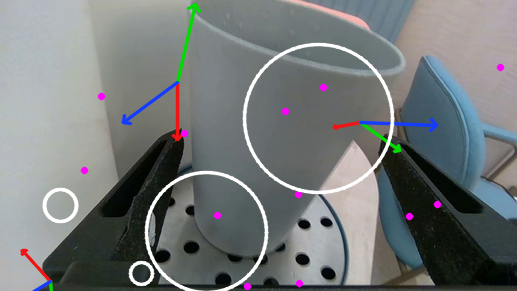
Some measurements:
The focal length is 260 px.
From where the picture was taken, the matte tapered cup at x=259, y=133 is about 0.083 metres away.
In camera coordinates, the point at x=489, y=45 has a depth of 0.869 metres.
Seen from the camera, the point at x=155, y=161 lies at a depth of 0.106 metres.
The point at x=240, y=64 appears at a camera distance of 0.069 metres.
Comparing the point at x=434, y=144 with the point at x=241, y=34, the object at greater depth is the point at x=434, y=144.
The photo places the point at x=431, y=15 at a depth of 0.869 metres.
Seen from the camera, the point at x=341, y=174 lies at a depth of 0.286 metres.
